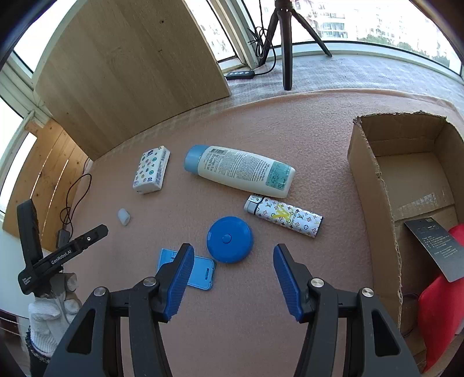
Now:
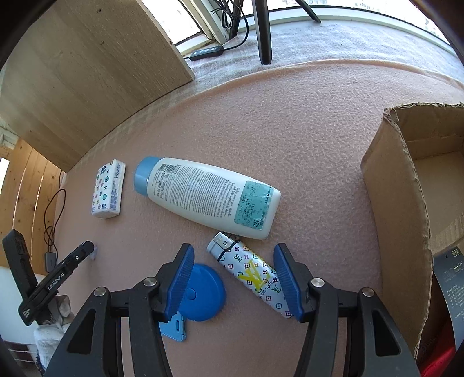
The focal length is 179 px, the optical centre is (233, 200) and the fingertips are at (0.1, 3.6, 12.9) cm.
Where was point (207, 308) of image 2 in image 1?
[238, 250]
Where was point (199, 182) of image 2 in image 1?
[242, 160]
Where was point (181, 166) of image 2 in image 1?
[228, 151]
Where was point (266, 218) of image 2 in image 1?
[286, 183]
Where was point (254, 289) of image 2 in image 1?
[285, 221]
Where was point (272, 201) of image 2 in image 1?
[290, 173]
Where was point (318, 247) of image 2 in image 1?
[319, 206]
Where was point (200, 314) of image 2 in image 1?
[232, 256]
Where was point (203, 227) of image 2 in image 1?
[239, 193]
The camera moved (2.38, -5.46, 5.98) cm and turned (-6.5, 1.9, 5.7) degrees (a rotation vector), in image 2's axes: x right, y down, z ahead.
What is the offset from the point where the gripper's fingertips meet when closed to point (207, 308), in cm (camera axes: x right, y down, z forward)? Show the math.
Match in image 1: (238, 250)
Lens distortion: too large to triangulate
Depth by eye ≈ 11.7 cm
Right of the camera ≈ -1.9 cm
Down from the camera ≈ 8.1 cm
Offset = (right, down, depth) - fingertips = (-1.9, 8.1, 11.7) - (0.1, 3.6, 12.9) = (-2.0, 4.5, -1.2) cm
Is that point where the fingertips would close? no
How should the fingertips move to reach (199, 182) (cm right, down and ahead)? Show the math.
Match in image 1: (242, 160)
Lens distortion: small
Without the rotation = (242, 160) rotated by (6.5, -1.9, -5.7) degrees = (231, 138)
Disparity in y = 138 - 182 = -44 px
Pixels from centre = 138 - 200 = -62 px
Depth = (focal length × move down - pixels from centre × move ahead) / disparity = (179 × (-5.46) - (-62) × 5.98) / (-44) = (-977.34 - (-370.76)) / (-44) = -606.58 / (-44) = 13.8 cm
Right of the camera = (x - centre x) × depth / focal length = (199 - 233) × 13.8 / 179 = -2.6 cm
Down from the camera = (y - centre y) × depth / focal length = (182 - 200) × 13.8 / 179 = -1.4 cm
Offset = (right, down, depth) - fingertips = (-2.6, -1.4, 13.8) - (0.1, 3.6, 12.9) = (-2.7, -5.0, 0.9) cm
Is that point where the fingertips would close? no
